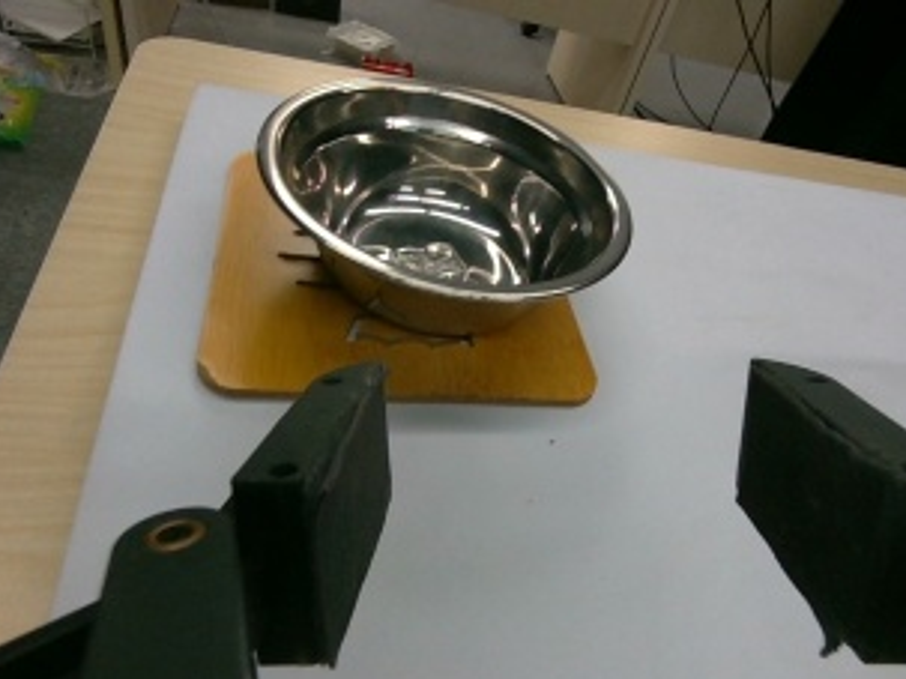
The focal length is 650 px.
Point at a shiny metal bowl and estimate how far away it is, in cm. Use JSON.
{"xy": [458, 207], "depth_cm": 28.3}
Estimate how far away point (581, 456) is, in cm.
22.7
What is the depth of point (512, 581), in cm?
18.8
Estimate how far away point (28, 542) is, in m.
0.177
